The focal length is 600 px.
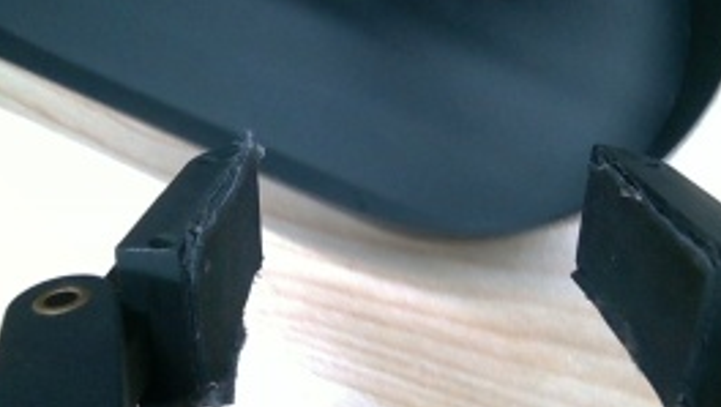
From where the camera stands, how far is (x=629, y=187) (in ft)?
0.291

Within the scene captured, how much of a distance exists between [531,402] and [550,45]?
11.0 centimetres

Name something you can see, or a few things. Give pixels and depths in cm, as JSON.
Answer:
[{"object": "tabletop", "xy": [424, 383], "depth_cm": 18.0}]

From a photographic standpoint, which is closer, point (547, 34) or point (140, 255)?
point (140, 255)

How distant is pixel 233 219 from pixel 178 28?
132mm

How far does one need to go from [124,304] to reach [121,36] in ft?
0.506

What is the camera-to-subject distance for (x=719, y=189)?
0.588 ft

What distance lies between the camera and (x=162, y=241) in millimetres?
72

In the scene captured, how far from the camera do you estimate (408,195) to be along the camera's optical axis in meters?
0.185

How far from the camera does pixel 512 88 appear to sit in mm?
186

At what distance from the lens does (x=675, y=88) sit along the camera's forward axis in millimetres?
182

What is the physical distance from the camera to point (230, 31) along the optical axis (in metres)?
0.196

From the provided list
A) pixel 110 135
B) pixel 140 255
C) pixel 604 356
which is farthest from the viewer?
pixel 110 135

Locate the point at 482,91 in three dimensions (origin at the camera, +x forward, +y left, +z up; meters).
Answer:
(0.187, -0.039, 0.036)

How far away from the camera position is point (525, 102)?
18.5cm

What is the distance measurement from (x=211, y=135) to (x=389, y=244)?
2.66 inches

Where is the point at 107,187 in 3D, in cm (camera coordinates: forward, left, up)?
(19.5, 8.2, 0.6)

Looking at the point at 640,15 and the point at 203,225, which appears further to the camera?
the point at 640,15
